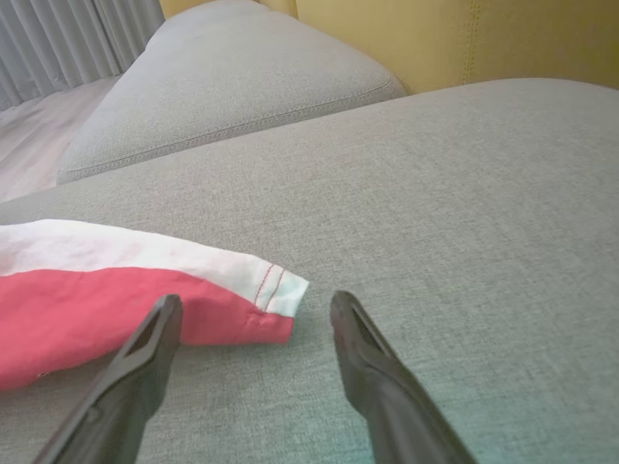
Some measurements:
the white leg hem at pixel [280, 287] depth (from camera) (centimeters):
14.9
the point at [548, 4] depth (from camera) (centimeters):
47.0
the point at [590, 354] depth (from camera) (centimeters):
13.9
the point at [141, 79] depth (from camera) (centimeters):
77.5
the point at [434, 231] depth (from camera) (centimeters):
19.8
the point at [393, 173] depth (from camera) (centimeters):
25.0
